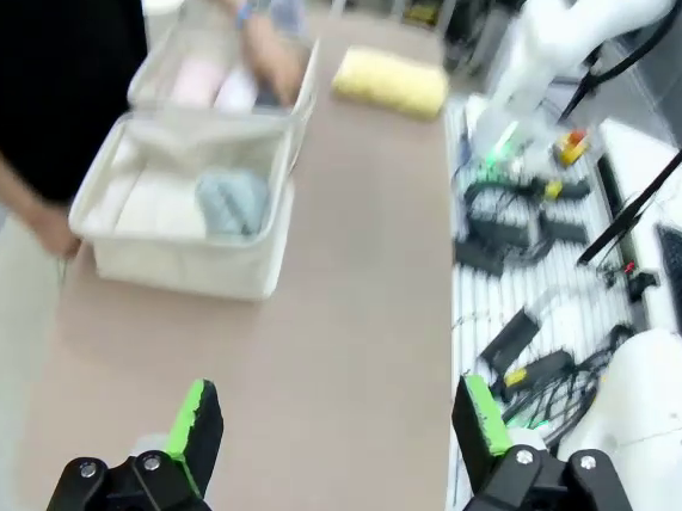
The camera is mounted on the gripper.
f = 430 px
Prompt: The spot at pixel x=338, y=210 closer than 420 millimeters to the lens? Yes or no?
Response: No

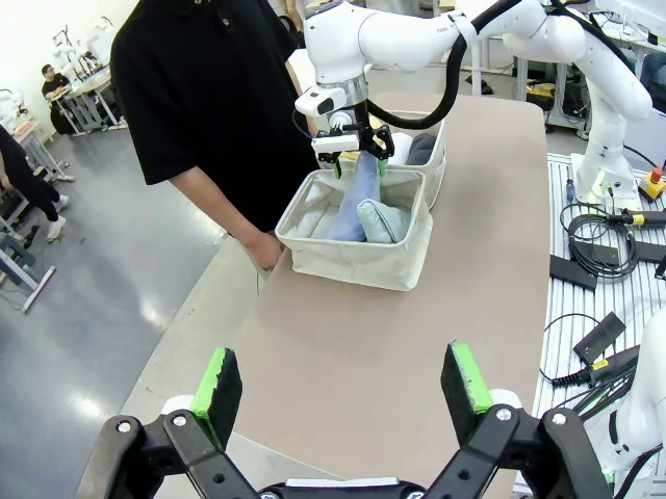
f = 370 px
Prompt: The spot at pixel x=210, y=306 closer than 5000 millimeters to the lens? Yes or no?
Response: Yes

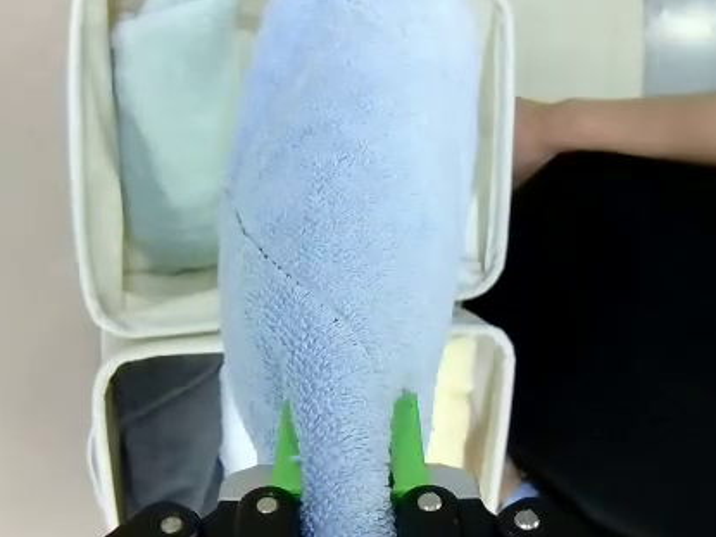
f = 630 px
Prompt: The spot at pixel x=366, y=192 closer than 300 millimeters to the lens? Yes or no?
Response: Yes

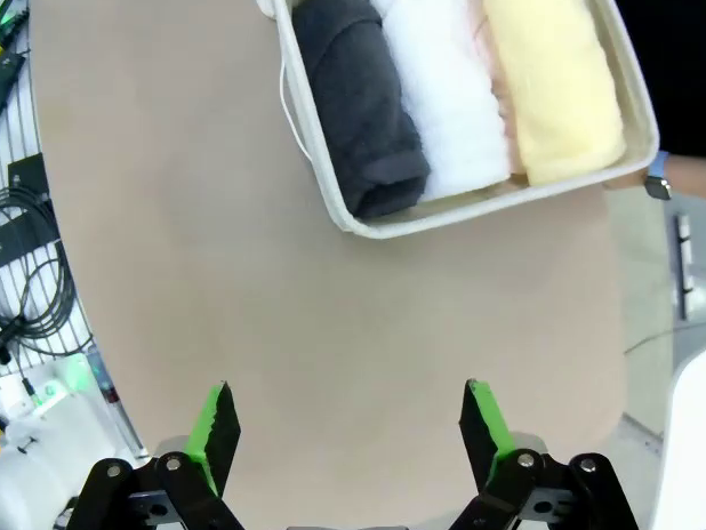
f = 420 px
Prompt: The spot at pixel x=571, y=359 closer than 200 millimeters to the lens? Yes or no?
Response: No

